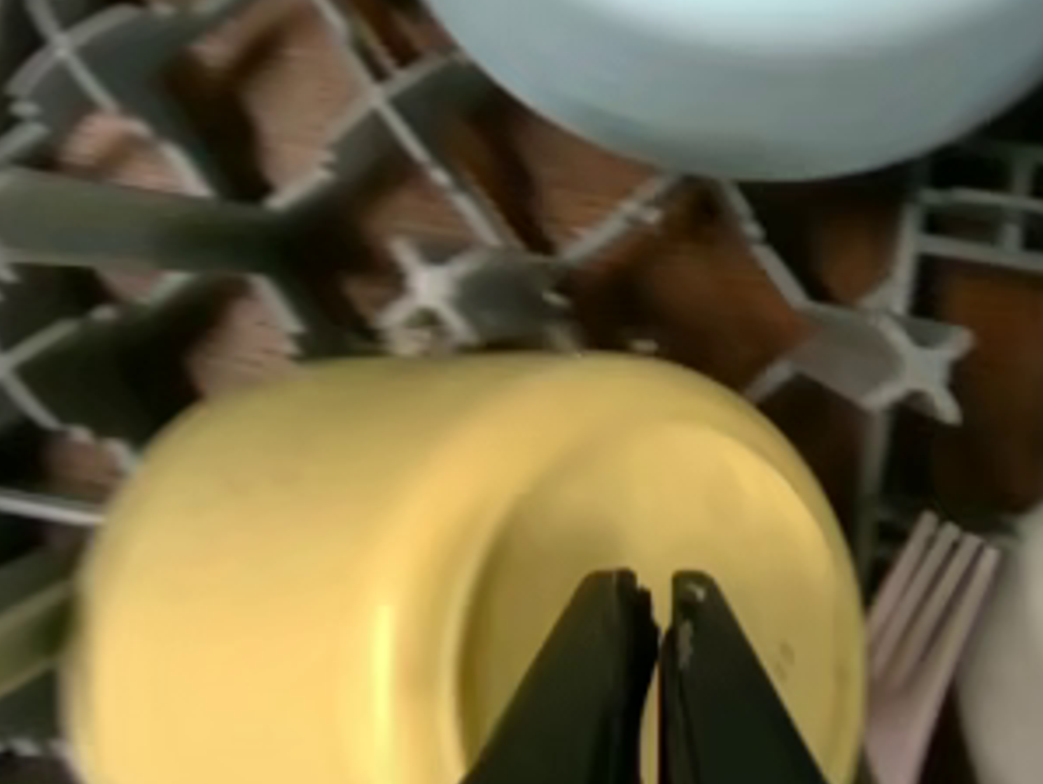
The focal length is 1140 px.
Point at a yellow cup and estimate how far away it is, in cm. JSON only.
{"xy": [369, 512], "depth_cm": 10.1}
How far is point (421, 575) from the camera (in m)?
0.095
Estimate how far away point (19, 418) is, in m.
0.199
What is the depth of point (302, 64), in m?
0.213
